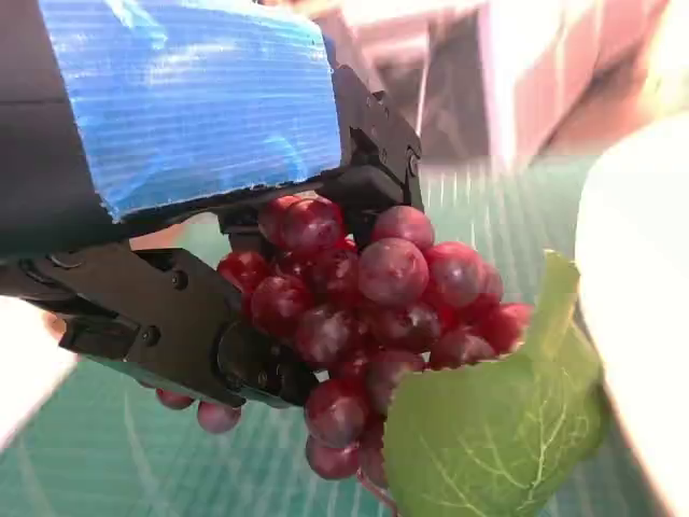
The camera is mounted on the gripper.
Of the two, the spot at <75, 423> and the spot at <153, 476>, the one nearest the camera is the spot at <153, 476>.
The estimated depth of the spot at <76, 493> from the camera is 20.0 centimeters.
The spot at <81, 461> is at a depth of 21.5 centimeters.
